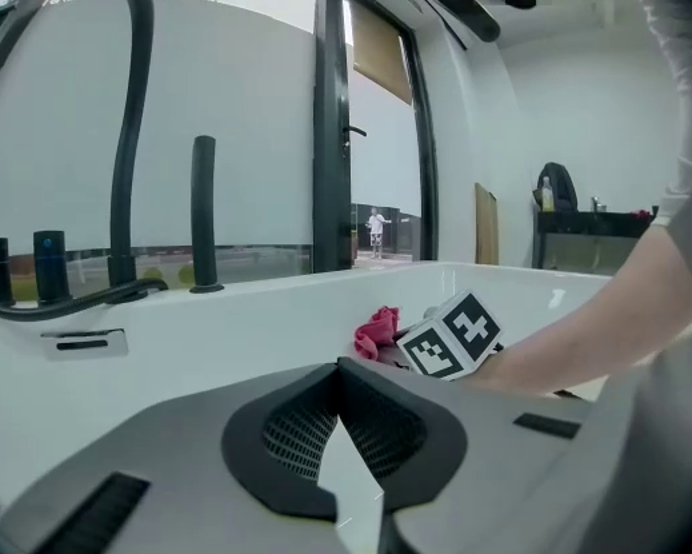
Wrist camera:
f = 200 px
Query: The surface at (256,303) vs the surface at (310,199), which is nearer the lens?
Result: the surface at (256,303)
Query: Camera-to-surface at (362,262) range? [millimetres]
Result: about 1022 mm
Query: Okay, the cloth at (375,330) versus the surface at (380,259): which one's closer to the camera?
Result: the cloth at (375,330)
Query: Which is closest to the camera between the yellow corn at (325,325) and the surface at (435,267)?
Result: can't see any yellow corn
